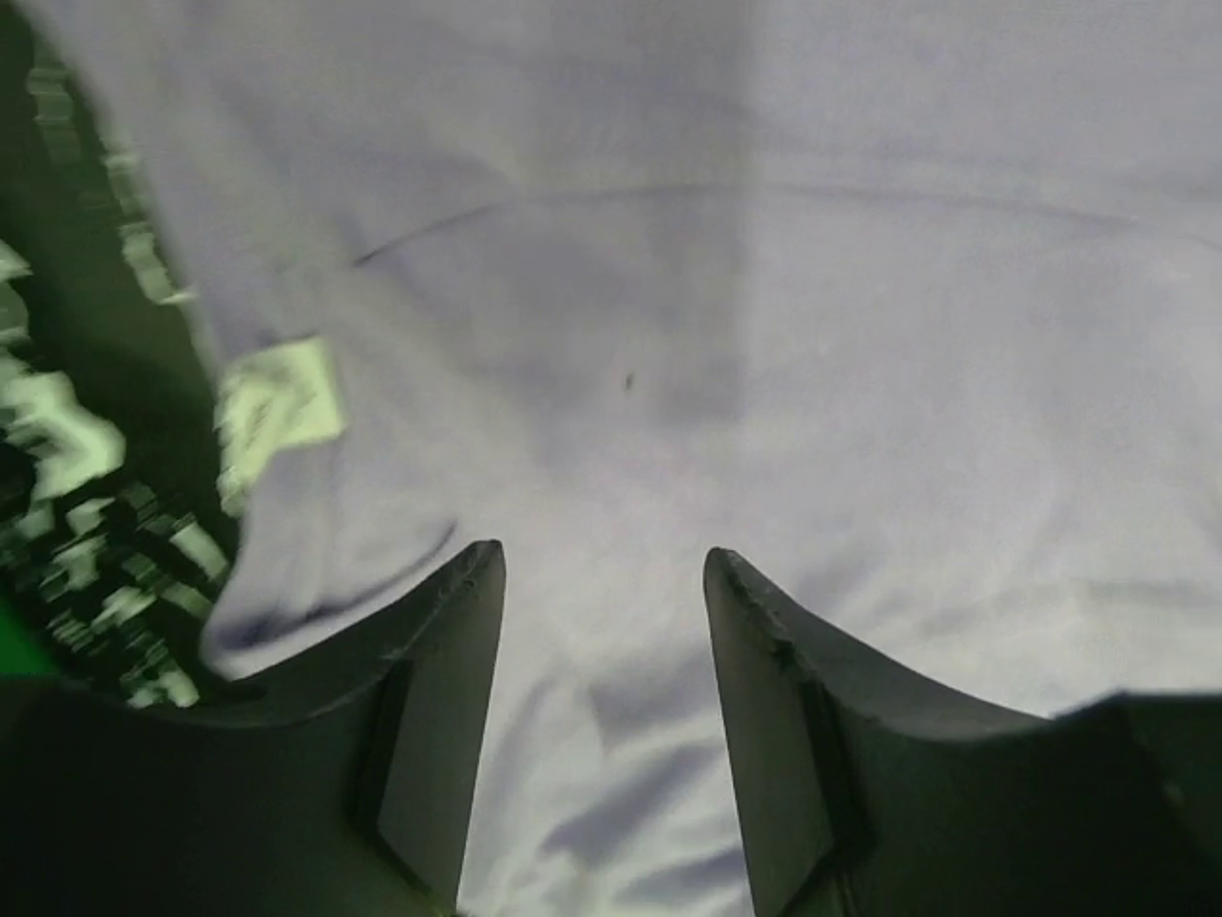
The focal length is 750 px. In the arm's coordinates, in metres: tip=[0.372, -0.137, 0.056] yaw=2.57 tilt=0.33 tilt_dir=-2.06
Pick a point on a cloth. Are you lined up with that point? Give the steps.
Cloth: at (833, 291)
Going straight down, the gripper lands at: (611, 447)
Error right in the picture ≈ 0.049 m
Error up in the picture ≈ 0.042 m
Picture right, in the arm's axes = (cos(yaw), sin(yaw)) = (cos(2.57), sin(2.57)) = (-0.841, 0.541)
Picture up, in the arm's axes = (-sin(yaw), cos(yaw)) = (-0.541, -0.841)
Move = error right × picture right + error up × picture up = 0.049 × (-0.841, 0.541) + 0.042 × (-0.541, -0.841) = (-0.064, -0.009) m
Target = tip + move = (0.372, -0.137) + (-0.064, -0.009) = (0.308, -0.146) m
Distance to move = √((-0.064)² + (-0.009)²) = 0.065 m
Lined up (within 0.02 m)? 0.065 ≥ 0.02, so no
